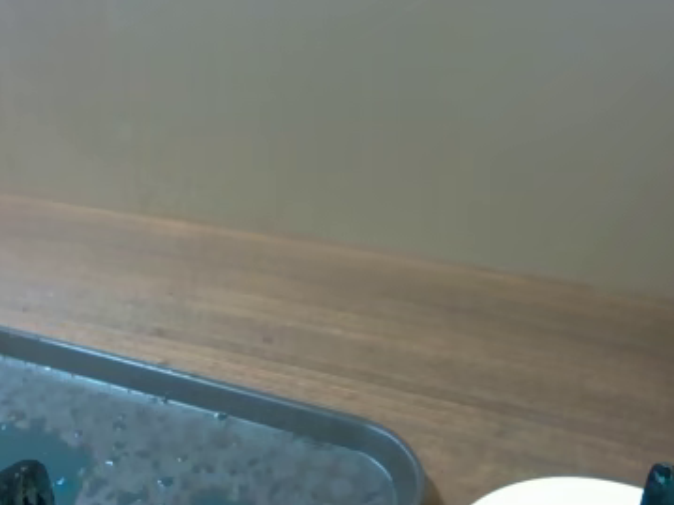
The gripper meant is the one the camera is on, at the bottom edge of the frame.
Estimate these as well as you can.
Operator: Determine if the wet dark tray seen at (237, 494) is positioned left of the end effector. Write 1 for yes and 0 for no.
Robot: 1
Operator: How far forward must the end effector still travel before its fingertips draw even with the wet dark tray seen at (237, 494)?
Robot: 18 cm
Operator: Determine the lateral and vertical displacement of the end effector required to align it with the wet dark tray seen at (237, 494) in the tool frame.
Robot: left: 6 cm; down: 18 cm
